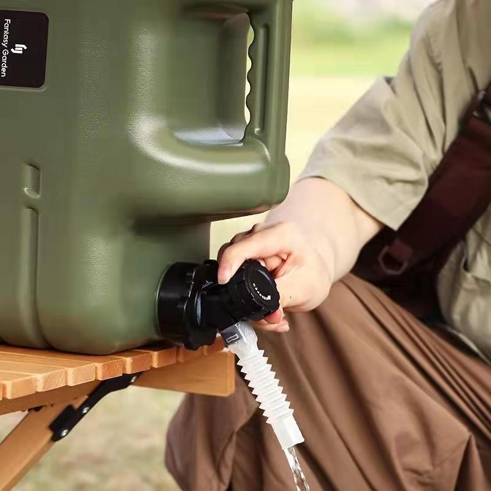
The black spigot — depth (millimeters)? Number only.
1161

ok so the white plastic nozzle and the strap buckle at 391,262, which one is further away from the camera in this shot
strap buckle

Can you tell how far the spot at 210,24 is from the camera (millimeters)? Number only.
1172

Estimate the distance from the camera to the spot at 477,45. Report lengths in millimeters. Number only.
1467

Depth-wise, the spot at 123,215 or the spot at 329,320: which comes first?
spot at 123,215

